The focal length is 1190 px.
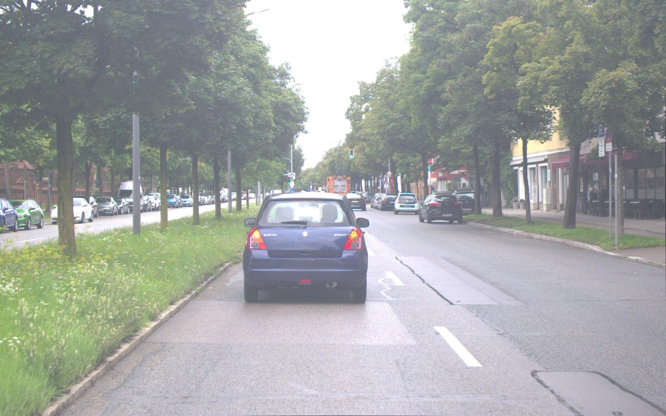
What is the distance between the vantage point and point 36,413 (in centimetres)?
711

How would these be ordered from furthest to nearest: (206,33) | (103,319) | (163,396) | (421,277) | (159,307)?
(421,277) → (206,33) → (159,307) → (103,319) → (163,396)

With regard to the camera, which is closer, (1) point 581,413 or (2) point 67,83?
(1) point 581,413

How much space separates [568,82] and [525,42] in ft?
23.9

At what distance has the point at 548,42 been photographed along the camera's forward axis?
134 ft

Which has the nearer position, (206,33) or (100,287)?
(100,287)

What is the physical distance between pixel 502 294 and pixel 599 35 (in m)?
16.5

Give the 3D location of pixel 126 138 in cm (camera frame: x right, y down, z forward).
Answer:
(-594, -189, 3452)

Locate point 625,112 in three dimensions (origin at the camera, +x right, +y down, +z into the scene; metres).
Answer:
(7.76, -2.39, 31.24)

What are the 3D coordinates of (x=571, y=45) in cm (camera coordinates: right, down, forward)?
(784, -513, 3870)

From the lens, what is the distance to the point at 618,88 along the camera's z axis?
30535 millimetres

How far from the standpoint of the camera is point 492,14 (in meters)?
47.1

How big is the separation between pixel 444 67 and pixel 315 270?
38206 millimetres

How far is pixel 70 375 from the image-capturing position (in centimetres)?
826

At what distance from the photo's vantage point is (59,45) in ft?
60.2

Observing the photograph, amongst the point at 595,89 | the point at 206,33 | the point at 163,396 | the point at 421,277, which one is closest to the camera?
the point at 163,396

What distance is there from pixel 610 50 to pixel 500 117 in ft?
44.6

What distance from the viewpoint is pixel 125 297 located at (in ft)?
36.9

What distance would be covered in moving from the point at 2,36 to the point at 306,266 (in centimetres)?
733

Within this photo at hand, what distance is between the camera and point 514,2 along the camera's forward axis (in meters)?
46.7

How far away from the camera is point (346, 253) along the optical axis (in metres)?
15.1

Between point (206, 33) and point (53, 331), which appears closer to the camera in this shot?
point (53, 331)

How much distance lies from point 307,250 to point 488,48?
3260 centimetres
